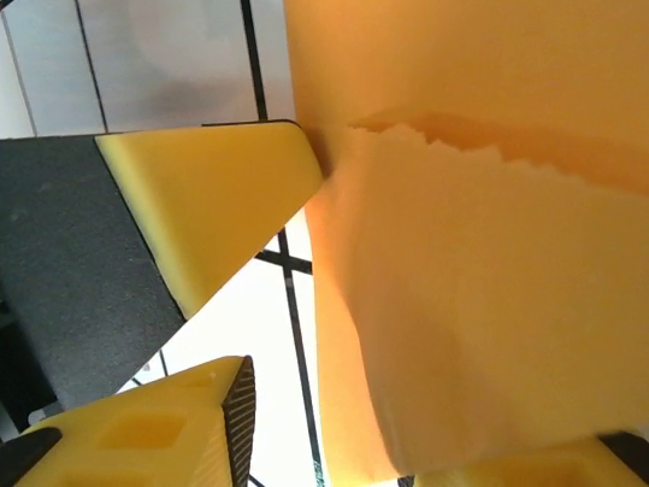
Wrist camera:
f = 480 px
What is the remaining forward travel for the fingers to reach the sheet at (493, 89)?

0.007 m in the pointing direction.

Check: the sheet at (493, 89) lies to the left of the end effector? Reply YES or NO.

NO.

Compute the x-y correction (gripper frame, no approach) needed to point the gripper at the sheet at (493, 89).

Move the gripper 0.027 m to the right and 0.055 m up.

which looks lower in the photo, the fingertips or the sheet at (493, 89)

In the photo, the fingertips appear lower than the sheet at (493, 89).

